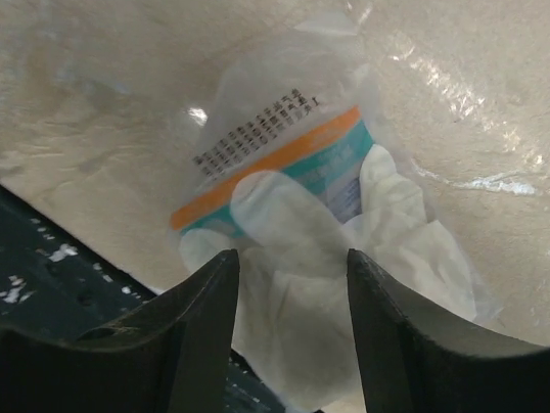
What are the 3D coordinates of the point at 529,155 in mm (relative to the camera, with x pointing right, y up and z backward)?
(87, 17, -133)

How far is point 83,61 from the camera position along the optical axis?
0.479ft

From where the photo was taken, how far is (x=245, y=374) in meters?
0.17

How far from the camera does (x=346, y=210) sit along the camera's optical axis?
0.14m

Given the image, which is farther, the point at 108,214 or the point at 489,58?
the point at 108,214

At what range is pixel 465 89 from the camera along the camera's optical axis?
13.1 centimetres

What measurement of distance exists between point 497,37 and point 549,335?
0.11 metres

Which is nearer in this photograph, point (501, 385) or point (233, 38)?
point (501, 385)

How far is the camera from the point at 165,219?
0.16 meters

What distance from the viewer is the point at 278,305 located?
0.505 feet

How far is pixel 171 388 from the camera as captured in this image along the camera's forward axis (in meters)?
0.07

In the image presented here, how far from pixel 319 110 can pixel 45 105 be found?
0.333 feet

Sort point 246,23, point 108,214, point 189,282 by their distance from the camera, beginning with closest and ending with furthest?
point 189,282, point 246,23, point 108,214

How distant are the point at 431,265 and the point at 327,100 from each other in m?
0.07

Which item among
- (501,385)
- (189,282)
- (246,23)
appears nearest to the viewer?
(501,385)

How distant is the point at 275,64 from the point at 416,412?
11.1 cm

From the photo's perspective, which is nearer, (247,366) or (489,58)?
(489,58)

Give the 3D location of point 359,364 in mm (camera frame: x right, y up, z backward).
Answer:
(26, -48, -120)

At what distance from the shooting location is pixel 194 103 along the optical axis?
0.474 feet

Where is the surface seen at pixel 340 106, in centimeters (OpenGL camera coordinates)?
(2.2, 3.3, -13.3)

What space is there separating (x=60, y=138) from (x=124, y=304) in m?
0.07

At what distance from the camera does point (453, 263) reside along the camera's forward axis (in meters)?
0.14

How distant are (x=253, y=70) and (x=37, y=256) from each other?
0.12 m
